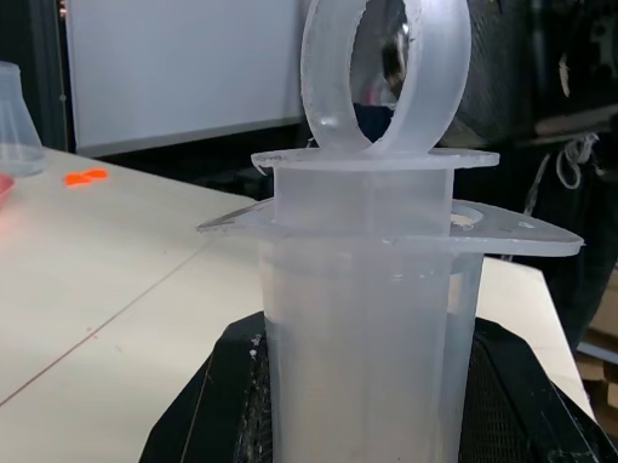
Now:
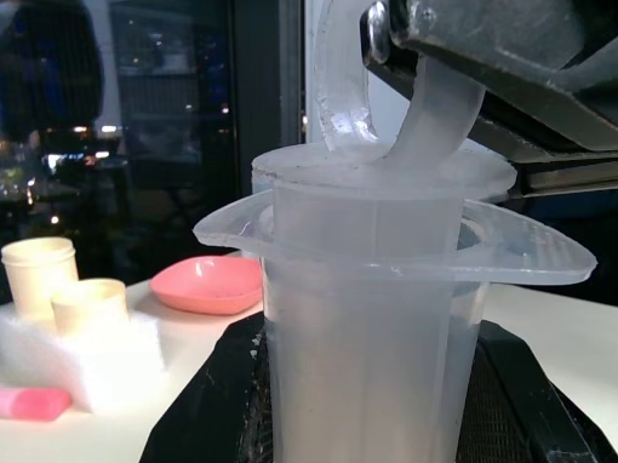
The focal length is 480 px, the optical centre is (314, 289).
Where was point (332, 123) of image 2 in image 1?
moved
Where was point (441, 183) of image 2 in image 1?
moved
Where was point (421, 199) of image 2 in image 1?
moved
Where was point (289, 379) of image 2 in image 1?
moved
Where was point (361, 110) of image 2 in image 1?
moved
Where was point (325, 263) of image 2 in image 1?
moved
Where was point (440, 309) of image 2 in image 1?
moved
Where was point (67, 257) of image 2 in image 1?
out of view
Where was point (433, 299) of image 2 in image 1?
moved
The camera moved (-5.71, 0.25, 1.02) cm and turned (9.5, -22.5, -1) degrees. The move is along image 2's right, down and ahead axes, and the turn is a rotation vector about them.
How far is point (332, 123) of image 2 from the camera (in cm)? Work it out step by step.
In image 1: it moved, so can't triangulate
Depth by eye ≈ 7.3 cm
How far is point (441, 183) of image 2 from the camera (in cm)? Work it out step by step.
In image 1: it moved, so can't triangulate
Depth by eye ≈ 6.5 cm
